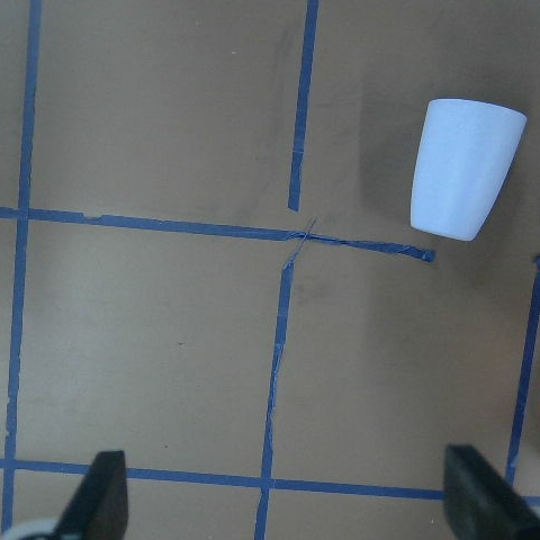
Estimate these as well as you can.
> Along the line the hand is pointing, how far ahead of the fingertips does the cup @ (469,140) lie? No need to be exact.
Estimated 27 centimeters.
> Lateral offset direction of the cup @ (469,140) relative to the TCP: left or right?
The answer is right.
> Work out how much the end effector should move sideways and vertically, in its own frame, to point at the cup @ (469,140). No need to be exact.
Go 16 centimeters to the right and 13 centimeters up.
